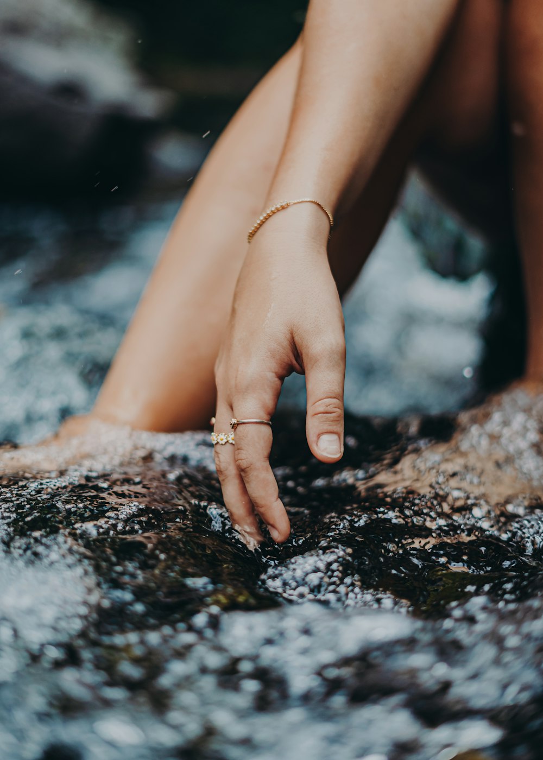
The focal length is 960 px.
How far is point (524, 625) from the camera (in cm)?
49.8
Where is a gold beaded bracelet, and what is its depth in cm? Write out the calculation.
Location: (280, 209)
Endpoints: (248, 230), (323, 206)
Span in pixels = sqrt((323 - 248)**2 + (230 - 206)**2) = 79 px
Actual span ~ 5.0 cm
Depth = focal length * actual span / span in pixels = 960 * 5.0 / 79 = 60.8 cm
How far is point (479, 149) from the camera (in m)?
0.79
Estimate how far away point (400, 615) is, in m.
0.52
